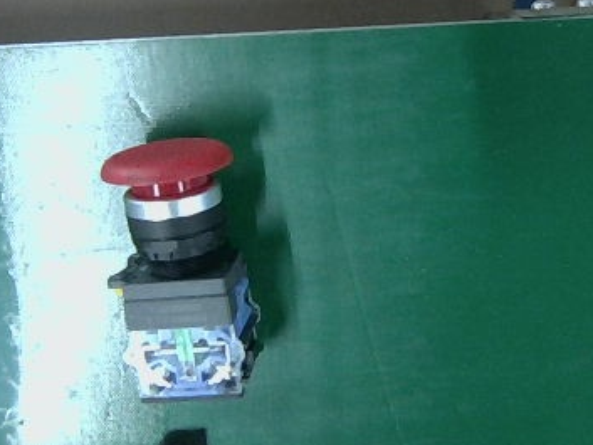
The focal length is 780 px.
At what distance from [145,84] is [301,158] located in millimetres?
56

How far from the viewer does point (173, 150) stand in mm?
247

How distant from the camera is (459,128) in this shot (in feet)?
0.82

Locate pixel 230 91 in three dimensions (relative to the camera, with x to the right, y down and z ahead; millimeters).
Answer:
(-21, -43, 256)

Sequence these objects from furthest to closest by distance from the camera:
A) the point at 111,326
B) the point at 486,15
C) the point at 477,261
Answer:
the point at 486,15, the point at 111,326, the point at 477,261

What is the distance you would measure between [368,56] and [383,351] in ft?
0.33

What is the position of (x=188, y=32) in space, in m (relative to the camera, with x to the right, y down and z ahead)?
(-0.044, -0.078, 0.321)

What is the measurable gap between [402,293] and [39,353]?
0.13m

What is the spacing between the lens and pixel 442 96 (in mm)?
248

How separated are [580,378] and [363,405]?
75 mm

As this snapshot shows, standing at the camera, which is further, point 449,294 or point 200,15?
point 200,15

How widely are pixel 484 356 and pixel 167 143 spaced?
12.8 cm

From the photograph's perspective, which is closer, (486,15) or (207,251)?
(207,251)

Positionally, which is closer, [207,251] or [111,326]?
[207,251]

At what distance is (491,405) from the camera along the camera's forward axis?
0.27 meters

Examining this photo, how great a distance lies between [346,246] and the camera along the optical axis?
264 millimetres

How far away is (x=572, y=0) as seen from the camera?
29.8 cm

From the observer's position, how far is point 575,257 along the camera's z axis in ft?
0.84

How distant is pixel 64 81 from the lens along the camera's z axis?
262 mm

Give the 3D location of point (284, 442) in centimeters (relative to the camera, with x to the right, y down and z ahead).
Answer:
(-0.4, 7.7, 28.2)

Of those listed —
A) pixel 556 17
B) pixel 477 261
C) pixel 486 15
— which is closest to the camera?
pixel 556 17

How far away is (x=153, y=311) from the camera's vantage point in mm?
245

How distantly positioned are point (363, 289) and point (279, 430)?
0.06 m
